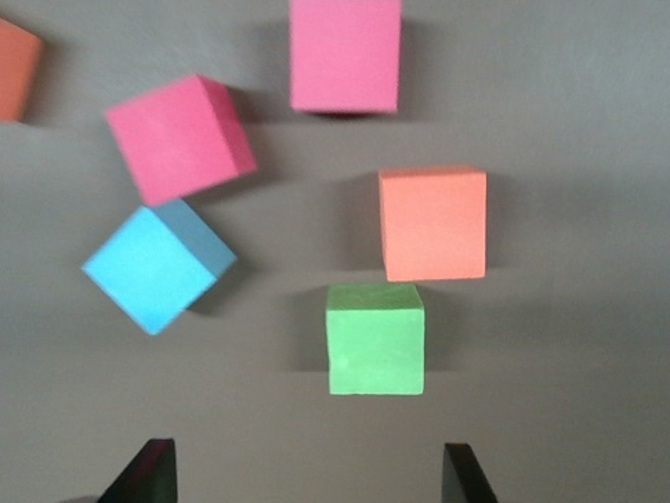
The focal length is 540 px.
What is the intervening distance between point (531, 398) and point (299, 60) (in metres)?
0.295

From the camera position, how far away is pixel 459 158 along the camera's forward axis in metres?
0.366

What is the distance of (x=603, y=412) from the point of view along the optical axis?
0.402m

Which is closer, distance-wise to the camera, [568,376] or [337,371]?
[337,371]

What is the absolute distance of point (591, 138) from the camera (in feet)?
1.178

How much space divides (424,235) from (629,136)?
164 millimetres

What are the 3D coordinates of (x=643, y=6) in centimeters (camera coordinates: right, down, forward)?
(19.5, -15.5, 34.0)

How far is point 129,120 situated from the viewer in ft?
1.023

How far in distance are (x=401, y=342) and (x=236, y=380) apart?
14.5cm

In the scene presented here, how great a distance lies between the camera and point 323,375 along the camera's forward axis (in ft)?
1.331

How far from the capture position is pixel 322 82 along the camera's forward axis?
30.2 centimetres

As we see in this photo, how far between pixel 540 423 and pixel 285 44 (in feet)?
1.096

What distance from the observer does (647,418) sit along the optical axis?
0.401m

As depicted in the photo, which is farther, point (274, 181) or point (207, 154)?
point (274, 181)

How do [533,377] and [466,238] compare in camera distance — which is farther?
[533,377]

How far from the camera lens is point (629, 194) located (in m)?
0.366

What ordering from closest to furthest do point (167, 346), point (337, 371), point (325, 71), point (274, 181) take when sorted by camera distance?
point (325, 71) < point (337, 371) < point (274, 181) < point (167, 346)

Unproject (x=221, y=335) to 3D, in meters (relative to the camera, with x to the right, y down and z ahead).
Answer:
(-0.085, 0.063, 0.402)

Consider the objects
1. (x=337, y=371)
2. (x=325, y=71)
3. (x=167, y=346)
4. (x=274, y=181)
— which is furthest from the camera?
(x=167, y=346)

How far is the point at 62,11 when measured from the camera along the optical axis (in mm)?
357

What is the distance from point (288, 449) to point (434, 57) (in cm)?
31.0

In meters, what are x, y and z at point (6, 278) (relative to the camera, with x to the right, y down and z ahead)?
(-0.245, 0.020, 0.400)

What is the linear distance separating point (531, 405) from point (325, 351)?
0.538 ft
